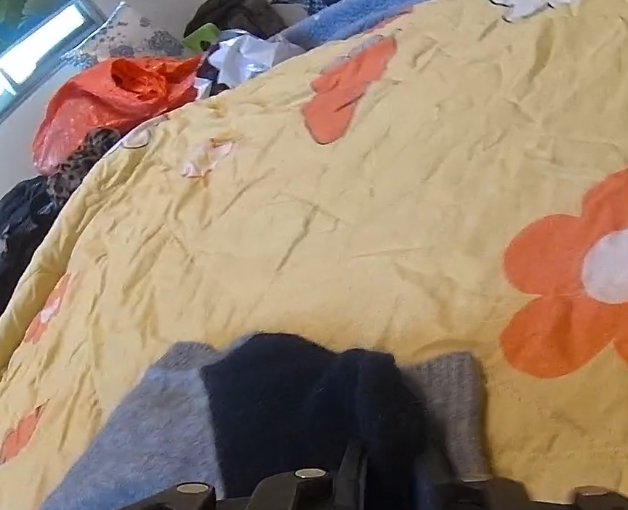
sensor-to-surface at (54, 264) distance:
0.635 m
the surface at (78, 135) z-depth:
0.911 m
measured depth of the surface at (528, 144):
0.250 m
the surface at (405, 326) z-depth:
0.211 m
